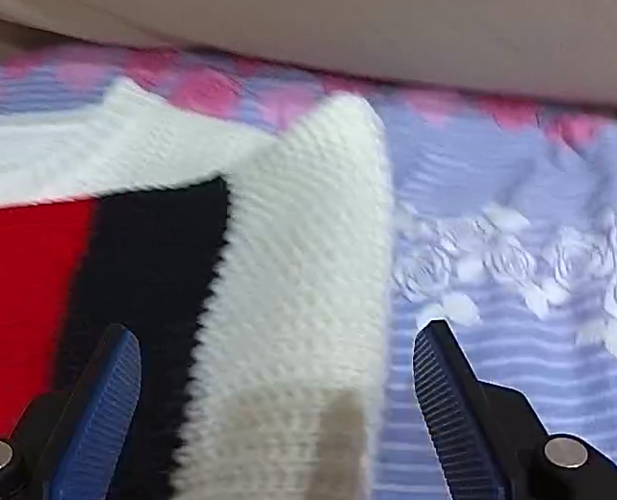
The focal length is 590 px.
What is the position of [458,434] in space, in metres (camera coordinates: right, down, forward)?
(0.025, 0.031, 0.095)

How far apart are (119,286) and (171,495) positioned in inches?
2.74

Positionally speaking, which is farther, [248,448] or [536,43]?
[536,43]

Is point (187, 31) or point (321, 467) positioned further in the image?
point (187, 31)

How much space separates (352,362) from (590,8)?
16.6cm

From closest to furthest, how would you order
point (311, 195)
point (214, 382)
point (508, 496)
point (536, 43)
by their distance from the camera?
point (508, 496) < point (214, 382) < point (311, 195) < point (536, 43)

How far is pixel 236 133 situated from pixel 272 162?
57 millimetres

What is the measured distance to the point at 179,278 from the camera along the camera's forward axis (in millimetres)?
177

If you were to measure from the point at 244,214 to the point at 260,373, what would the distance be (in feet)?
0.181

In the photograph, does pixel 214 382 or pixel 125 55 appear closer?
pixel 214 382

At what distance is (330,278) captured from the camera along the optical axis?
6.44 inches

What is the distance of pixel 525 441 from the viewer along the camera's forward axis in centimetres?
8.3

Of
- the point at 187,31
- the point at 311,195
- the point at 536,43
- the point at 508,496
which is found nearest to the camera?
the point at 508,496

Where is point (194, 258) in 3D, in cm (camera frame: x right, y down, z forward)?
(-3.5, 0.3, 18.1)

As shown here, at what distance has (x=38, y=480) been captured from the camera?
7.3cm

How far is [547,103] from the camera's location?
254 mm

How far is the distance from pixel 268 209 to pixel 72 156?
0.348 feet

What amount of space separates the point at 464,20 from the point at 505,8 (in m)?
0.018

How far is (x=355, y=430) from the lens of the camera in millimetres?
138

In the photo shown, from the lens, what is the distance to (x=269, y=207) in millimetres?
184

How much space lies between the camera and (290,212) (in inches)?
7.06

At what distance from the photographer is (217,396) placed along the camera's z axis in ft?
0.499

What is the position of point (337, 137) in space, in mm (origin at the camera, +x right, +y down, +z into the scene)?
(9, -36, 188)
